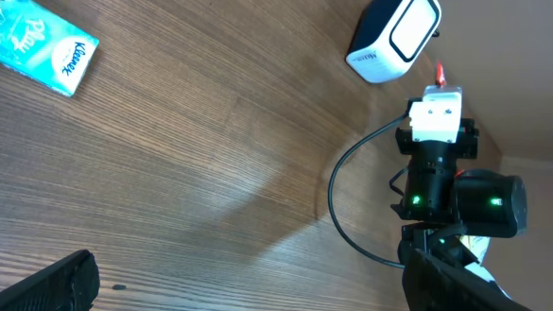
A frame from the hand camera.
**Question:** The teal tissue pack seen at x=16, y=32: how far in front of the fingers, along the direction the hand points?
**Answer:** 16.6cm

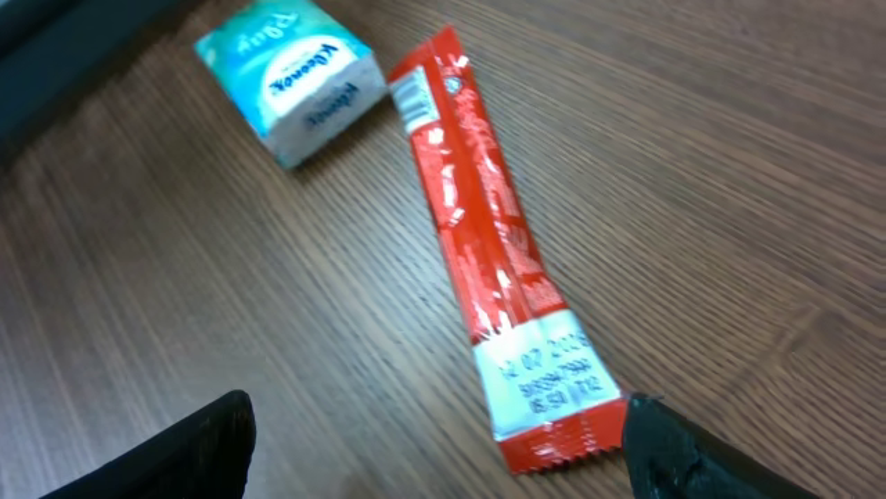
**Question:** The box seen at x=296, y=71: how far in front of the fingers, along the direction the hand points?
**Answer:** 10.3cm

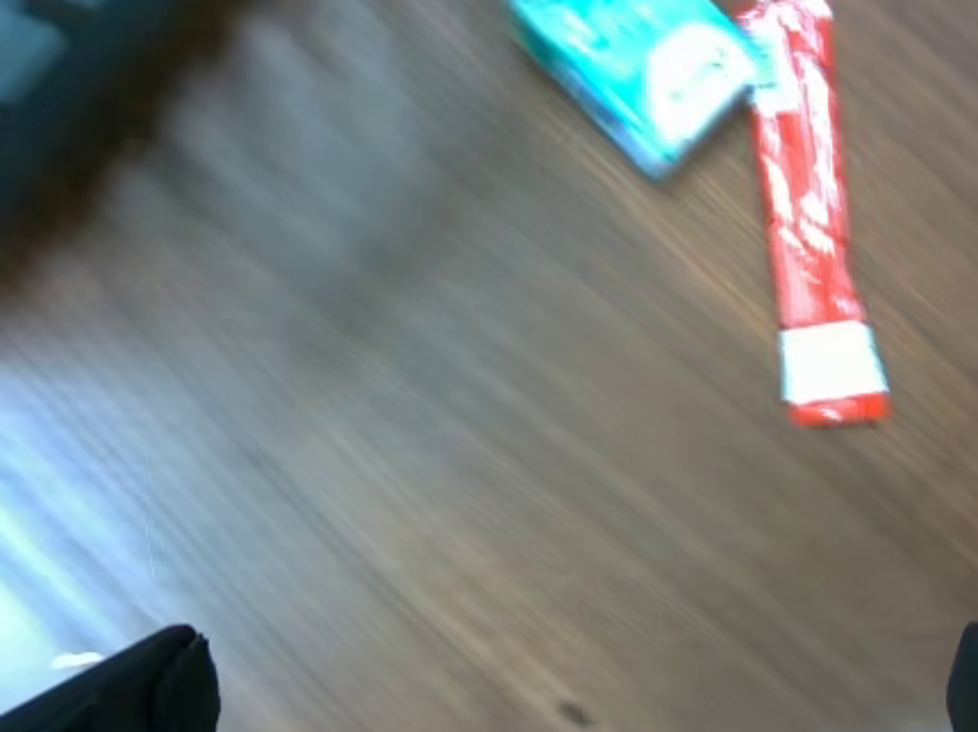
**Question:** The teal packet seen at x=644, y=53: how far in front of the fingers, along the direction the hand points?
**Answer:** 19.9cm

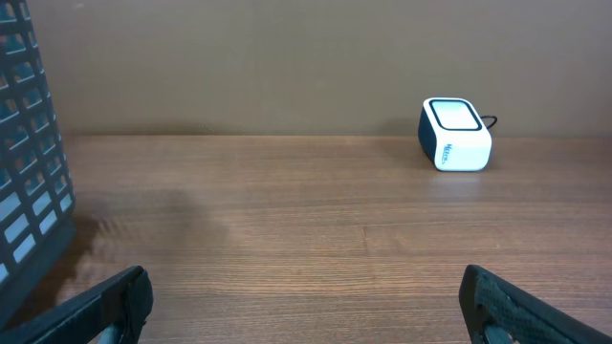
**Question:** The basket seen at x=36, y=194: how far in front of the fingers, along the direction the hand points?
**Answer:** 17.8cm

